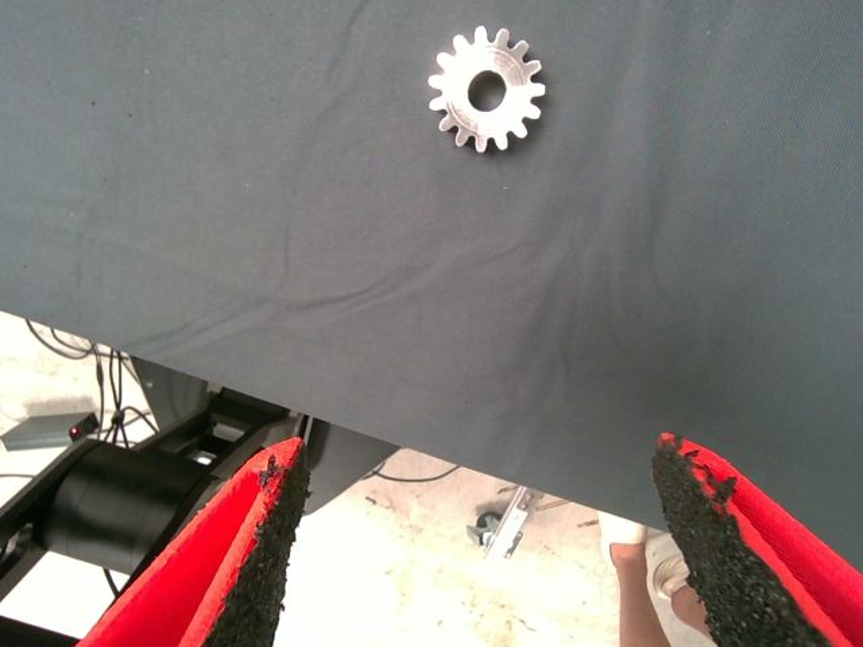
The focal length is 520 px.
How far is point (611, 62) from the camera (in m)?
0.238
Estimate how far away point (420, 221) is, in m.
0.274
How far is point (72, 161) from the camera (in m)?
0.274
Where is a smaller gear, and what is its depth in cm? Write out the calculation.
Pixel: (478, 57)
Opposite edges: (486, 30), (486, 147)
Apparent size = 147 - 30 = 117 px
Real size ≈ 5.1 cm
Depth = focal length · real size / apparent size = 520 · 5.1 / 117 = 22.7 cm
